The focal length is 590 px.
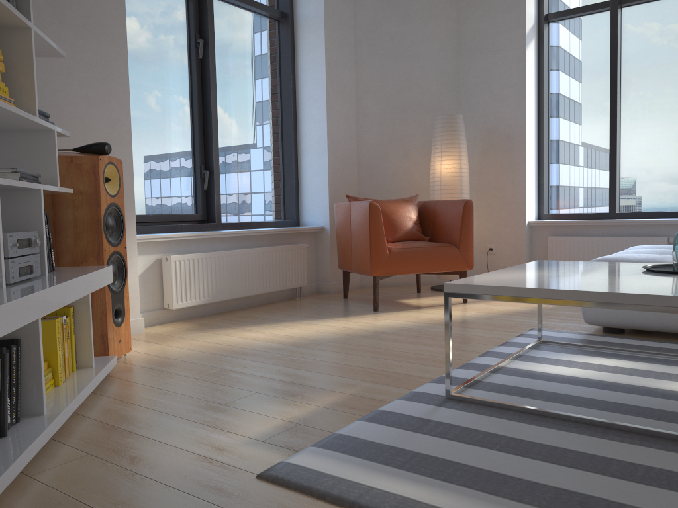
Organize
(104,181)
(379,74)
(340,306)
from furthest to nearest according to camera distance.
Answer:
(379,74), (340,306), (104,181)

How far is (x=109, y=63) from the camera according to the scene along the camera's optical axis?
135 inches

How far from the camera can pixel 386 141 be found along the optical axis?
5511 mm

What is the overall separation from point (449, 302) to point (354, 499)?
0.91 meters

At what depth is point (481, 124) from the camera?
547cm

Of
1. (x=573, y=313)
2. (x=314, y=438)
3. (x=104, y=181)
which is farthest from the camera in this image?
(x=573, y=313)

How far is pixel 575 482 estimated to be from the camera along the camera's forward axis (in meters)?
1.49

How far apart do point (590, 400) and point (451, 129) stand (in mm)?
3370

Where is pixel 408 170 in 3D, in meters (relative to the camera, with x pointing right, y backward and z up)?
(0.65, -5.56, 0.79)

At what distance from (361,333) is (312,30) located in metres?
2.95

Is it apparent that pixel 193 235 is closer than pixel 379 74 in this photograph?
Yes

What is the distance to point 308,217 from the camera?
529 cm

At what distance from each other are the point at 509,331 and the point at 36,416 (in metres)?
2.50

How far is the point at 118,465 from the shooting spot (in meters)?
1.70

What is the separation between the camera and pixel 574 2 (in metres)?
5.35

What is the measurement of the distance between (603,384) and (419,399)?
2.48 feet

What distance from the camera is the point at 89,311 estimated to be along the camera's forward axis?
2489 mm

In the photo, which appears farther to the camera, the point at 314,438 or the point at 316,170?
the point at 316,170

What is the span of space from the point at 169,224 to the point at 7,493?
116 inches

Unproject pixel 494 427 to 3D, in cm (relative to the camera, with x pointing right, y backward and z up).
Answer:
(50, -188, -56)

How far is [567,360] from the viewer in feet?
8.80

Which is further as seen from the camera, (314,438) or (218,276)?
(218,276)

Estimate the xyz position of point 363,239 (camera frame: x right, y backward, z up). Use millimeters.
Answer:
(174, -4229, 107)
